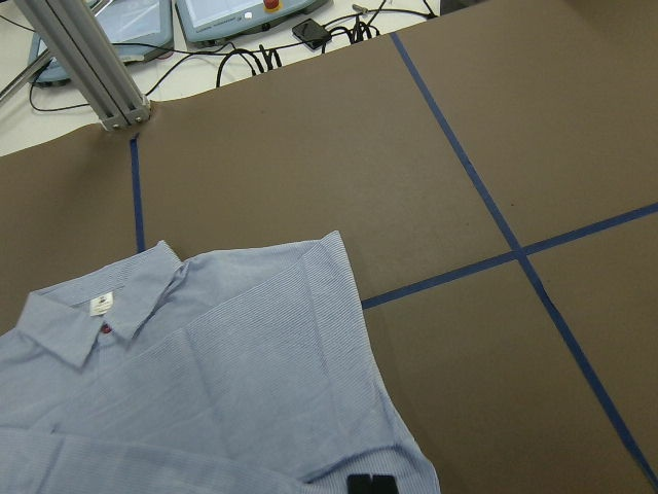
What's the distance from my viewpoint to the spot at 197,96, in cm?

69.0 cm.

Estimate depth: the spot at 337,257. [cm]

50.8 cm.

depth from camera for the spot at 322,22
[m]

0.908 m.

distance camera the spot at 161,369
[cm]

47.6 cm.

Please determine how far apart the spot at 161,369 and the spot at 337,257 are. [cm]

21.1 cm.

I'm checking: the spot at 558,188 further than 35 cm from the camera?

Yes.

